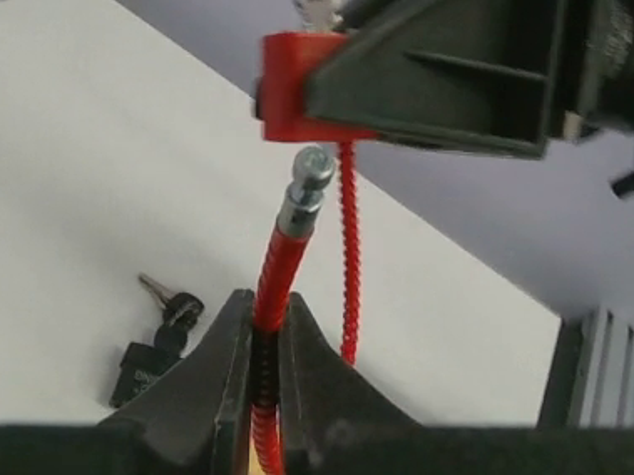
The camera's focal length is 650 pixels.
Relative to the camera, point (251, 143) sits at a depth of 70.1cm.
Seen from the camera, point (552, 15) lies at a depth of 20.0cm.
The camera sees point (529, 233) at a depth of 77.4cm.
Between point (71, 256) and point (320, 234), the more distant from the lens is point (320, 234).
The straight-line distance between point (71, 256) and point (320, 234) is 24.8cm.
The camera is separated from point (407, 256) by 70.3cm.
